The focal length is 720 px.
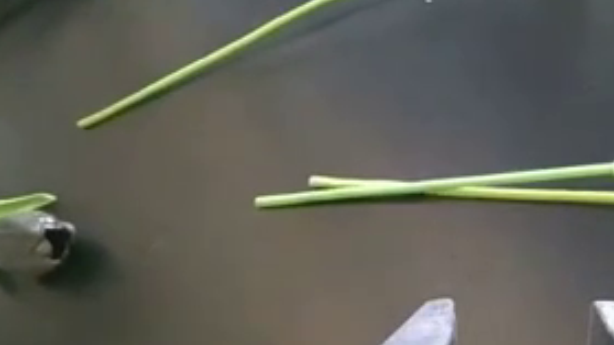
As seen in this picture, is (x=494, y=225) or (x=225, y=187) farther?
(x=225, y=187)

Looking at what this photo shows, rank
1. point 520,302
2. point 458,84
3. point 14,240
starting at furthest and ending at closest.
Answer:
point 14,240
point 458,84
point 520,302

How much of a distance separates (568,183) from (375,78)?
132 mm

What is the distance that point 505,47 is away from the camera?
372 mm

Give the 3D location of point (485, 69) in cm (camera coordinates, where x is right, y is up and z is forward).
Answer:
(9.4, 5.5, 37.2)

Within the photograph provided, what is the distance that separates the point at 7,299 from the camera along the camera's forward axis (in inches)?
17.47

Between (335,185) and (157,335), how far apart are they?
11.7cm

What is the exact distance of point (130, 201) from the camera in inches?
17.27

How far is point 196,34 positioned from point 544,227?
0.890 ft

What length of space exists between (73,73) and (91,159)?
0.079 m

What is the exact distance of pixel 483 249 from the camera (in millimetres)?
322

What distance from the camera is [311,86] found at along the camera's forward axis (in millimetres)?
421

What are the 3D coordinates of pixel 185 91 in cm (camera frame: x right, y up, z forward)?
(-7.0, 4.9, 46.5)

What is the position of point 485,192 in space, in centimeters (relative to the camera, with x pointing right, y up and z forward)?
(8.5, -0.9, 33.2)

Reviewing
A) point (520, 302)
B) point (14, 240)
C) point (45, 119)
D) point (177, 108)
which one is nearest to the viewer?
point (520, 302)

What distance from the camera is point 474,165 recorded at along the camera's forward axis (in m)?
0.346

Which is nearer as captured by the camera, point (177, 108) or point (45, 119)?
point (177, 108)

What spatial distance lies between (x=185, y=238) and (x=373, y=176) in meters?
0.108

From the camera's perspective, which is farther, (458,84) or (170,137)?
(170,137)

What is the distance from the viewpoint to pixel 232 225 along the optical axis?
15.59 inches

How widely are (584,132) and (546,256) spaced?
6.6 cm

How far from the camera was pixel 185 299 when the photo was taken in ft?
1.265

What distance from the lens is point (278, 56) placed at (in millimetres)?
445
